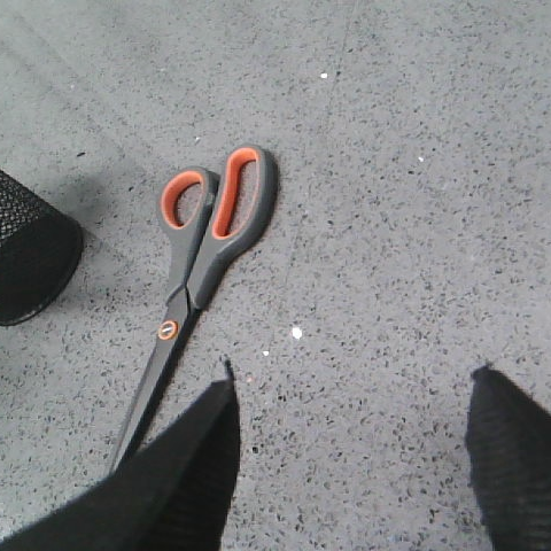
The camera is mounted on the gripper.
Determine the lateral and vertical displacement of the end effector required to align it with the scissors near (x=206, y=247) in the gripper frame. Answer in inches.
left 3.2 in, then down 1.1 in
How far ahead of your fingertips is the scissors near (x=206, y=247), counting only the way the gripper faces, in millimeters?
194 mm
